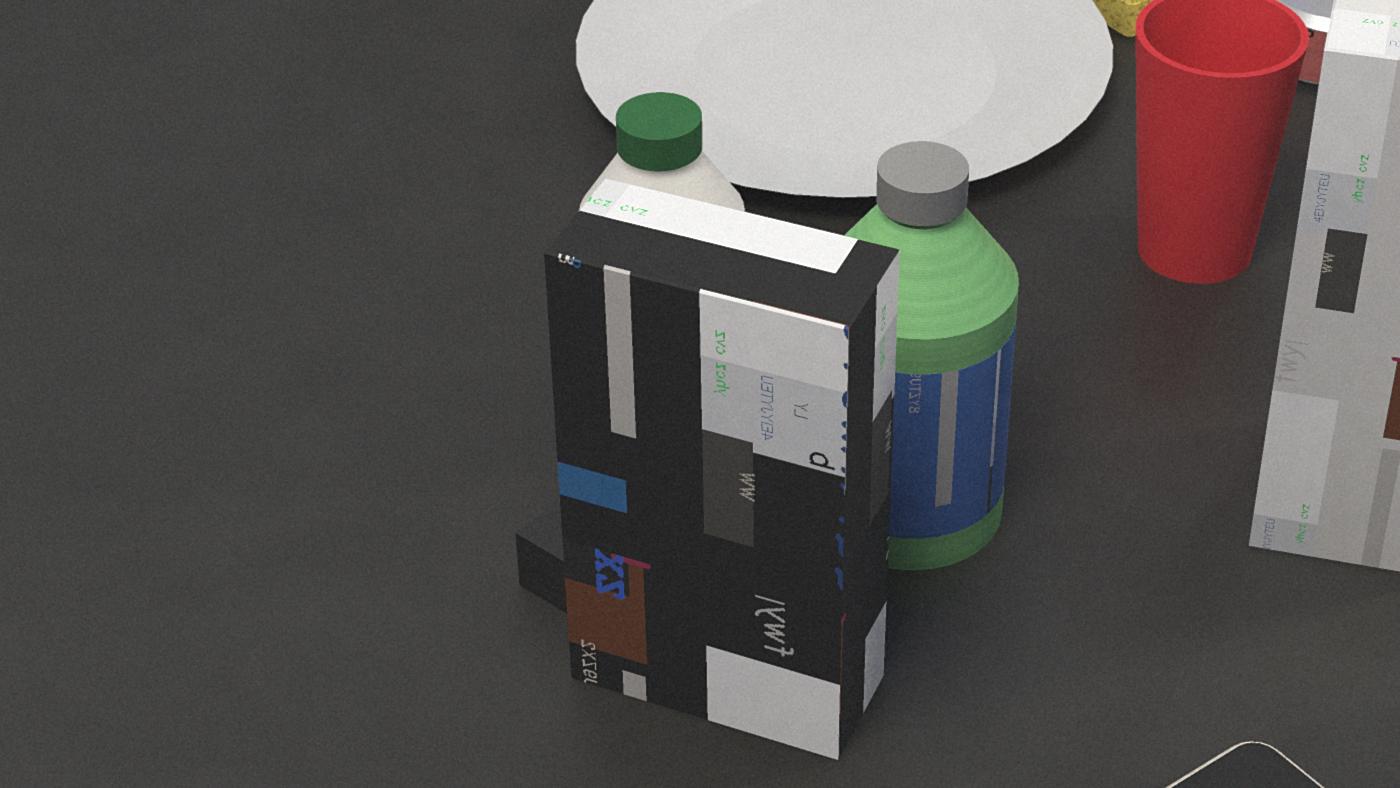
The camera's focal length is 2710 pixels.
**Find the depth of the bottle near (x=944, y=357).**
89.4 cm

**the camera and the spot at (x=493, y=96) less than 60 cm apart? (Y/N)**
N

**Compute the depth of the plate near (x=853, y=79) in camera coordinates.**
119.2 cm

